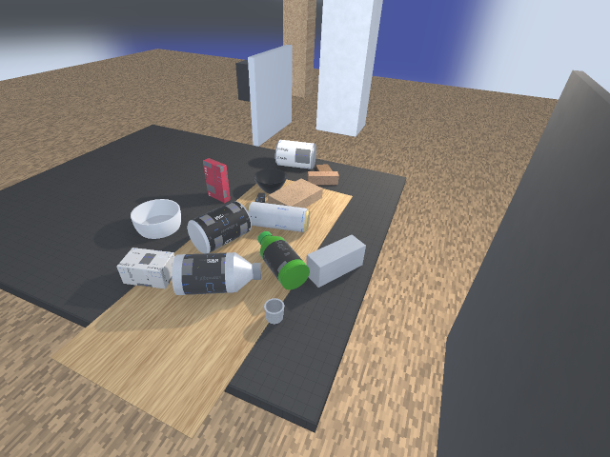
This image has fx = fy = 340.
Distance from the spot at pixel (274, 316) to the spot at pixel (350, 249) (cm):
19.0
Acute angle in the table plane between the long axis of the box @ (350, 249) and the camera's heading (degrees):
53
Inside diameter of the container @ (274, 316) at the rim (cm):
2.7
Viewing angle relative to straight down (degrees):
53
